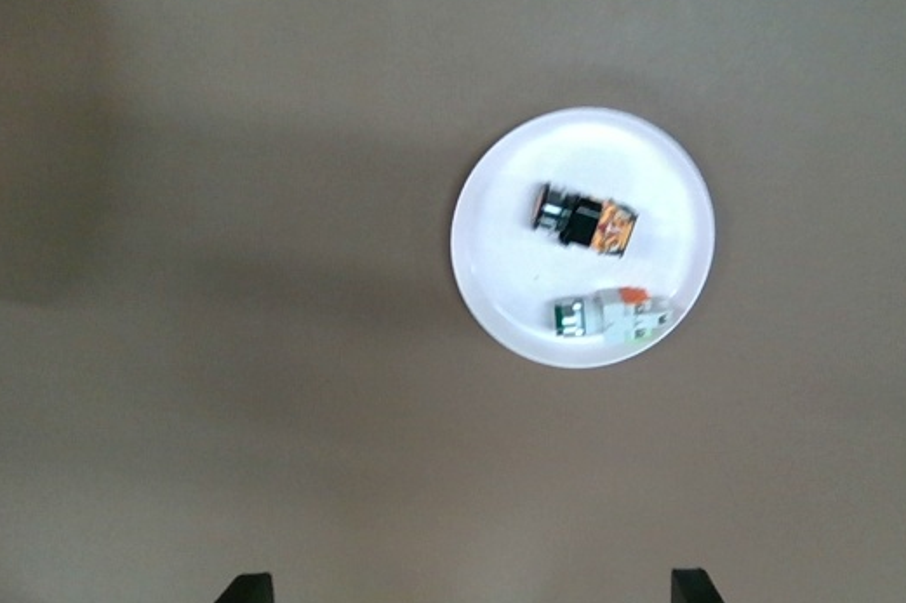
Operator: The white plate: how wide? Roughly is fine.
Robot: Around 19 centimetres
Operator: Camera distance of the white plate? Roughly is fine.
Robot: Around 46 centimetres
